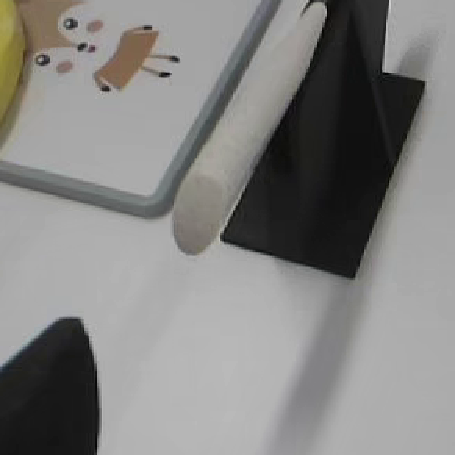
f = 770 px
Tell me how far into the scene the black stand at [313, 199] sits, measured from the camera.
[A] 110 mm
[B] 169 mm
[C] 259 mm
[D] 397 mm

D

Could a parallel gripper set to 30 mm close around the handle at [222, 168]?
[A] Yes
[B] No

A

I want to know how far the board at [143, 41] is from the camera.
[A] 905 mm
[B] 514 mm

B

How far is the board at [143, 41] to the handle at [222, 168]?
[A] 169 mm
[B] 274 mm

B

